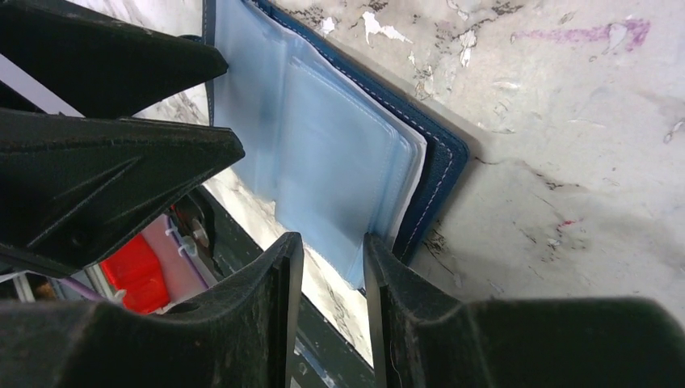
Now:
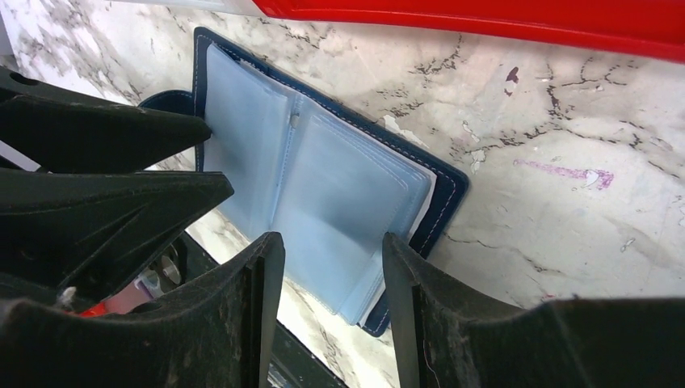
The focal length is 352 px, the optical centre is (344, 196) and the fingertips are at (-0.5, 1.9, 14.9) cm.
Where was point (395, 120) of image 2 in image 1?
[374, 16]
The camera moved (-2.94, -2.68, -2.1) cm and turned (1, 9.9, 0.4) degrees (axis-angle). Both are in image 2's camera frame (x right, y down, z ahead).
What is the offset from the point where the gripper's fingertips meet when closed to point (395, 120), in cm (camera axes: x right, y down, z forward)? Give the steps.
Same point in image 1: (374, 16)
Lens distortion: small
Corrected for the turn = (374, 16) rotated by (-1, -9.9, -0.4) degrees = (312, 24)
Shift in y = 24 - 120 = -96 px
Pixels from centre = 24 - 196 = -172 px
Depth = (focal length * move down - pixels from centre * move ahead) / shift = (352 * (-2.68) - (-172) * (-2.1)) / (-96) = (-943.36 - 361.2) / (-96) = -1304.56 / (-96) = 13.6 cm
Right of the camera = (x - centre x) * depth / focal length = (395 - 344) * 13.6 / 352 = 2.0 cm
Down from the camera = (y - centre y) * depth / focal length = (120 - 196) * 13.6 / 352 = -2.9 cm
From the fingertips = (right, down, depth) - fingertips = (2.0, -2.9, 13.6) - (-0.5, 1.9, 14.9) = (2.5, -4.8, -1.3) cm
If I closed now, would that point be between the fingertips? no
